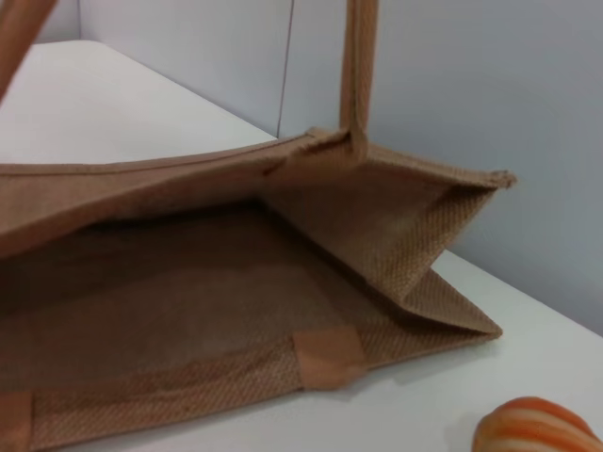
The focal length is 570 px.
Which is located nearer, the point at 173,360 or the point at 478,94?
the point at 173,360

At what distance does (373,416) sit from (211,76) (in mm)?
445

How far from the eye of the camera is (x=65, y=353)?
0.304 metres

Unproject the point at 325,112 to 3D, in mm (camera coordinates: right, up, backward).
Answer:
(16, 106, -527)

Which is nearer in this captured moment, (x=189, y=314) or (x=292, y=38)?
(x=189, y=314)

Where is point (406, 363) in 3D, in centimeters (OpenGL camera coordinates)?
(5.8, -8.0, -33.6)

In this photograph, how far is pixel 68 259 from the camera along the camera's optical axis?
36.5 centimetres

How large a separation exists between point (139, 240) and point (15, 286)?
0.266 feet

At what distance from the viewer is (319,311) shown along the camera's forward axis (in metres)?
0.355

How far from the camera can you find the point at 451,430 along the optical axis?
0.297 m

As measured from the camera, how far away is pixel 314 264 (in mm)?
394

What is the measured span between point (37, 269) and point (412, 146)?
0.295 meters

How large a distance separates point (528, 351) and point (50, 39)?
2.372ft

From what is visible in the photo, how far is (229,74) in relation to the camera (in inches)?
23.78

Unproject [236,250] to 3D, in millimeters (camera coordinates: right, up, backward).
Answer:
(-49, -16, -396)

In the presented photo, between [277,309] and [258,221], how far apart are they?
0.097 m

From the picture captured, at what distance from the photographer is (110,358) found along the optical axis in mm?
305

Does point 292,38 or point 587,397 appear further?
point 292,38

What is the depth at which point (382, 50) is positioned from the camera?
1.514ft

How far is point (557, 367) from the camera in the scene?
0.349m

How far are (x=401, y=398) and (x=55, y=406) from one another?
0.577 ft
